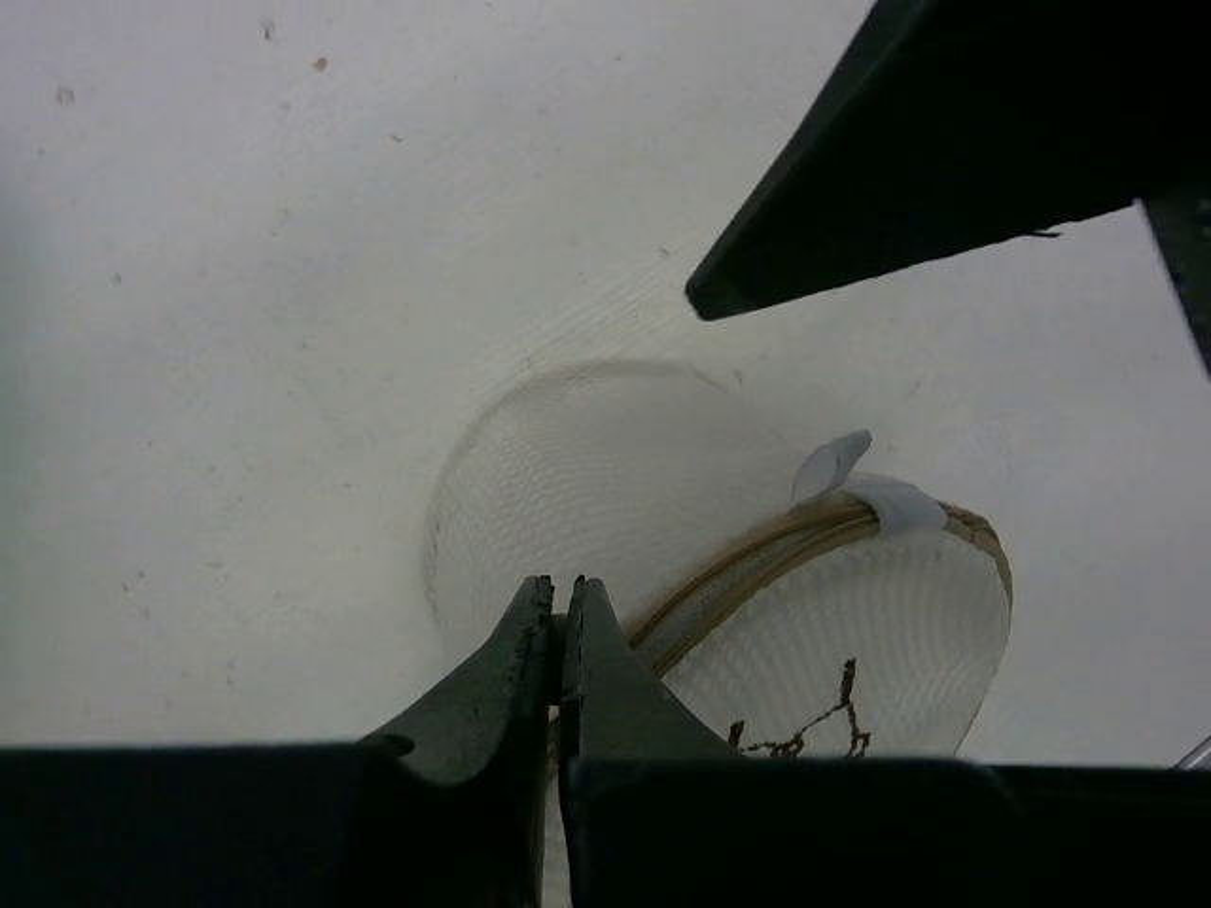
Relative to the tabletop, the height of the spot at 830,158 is 221 mm.
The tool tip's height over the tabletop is 177 mm.
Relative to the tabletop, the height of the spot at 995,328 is 0 mm.
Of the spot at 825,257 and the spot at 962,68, the spot at 962,68 is higher.
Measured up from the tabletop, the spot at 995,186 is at 218 mm.
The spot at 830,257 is 200 mm above the tabletop.
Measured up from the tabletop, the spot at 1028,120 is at 230 mm.
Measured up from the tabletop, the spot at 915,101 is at 231 mm.
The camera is 326 mm above the tabletop.
